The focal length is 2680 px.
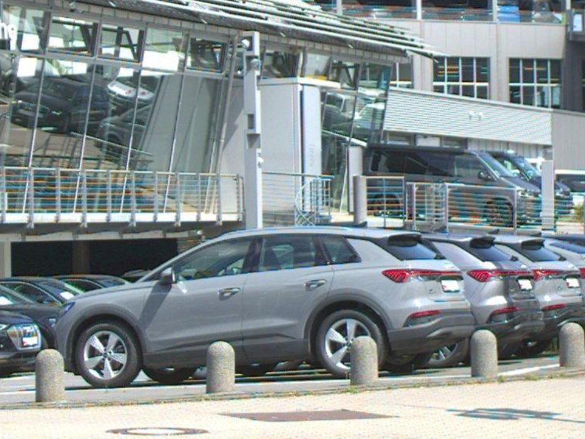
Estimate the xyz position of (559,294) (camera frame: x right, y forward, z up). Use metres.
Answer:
(3.24, 32.78, -0.90)

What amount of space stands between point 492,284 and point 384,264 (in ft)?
8.47

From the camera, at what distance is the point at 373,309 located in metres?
27.8

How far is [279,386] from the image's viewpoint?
26905 millimetres

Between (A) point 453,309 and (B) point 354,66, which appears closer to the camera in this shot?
(A) point 453,309

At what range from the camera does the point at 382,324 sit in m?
27.9

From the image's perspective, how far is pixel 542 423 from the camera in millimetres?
21882

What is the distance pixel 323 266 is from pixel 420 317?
49.3 inches

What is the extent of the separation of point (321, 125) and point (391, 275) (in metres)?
36.7

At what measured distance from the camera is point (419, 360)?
29.2 m

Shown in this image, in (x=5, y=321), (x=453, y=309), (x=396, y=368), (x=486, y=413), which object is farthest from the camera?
(x=5, y=321)

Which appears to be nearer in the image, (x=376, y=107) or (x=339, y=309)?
(x=339, y=309)

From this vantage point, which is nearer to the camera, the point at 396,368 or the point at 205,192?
the point at 396,368

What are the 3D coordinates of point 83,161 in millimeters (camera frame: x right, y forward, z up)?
(-4186, 53742, 1150)

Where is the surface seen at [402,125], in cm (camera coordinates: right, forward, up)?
(311, 7616, 264)

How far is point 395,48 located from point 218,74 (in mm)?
9981

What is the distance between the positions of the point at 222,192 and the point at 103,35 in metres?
5.15

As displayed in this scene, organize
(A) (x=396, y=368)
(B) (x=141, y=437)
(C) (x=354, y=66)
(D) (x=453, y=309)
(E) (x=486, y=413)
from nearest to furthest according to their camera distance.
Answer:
(B) (x=141, y=437) < (E) (x=486, y=413) < (A) (x=396, y=368) < (D) (x=453, y=309) < (C) (x=354, y=66)

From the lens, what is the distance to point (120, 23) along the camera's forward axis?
5728cm

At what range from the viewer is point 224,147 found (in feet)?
214

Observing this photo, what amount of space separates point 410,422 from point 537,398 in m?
2.52

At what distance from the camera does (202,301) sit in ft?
93.4

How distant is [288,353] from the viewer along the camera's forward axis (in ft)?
92.1
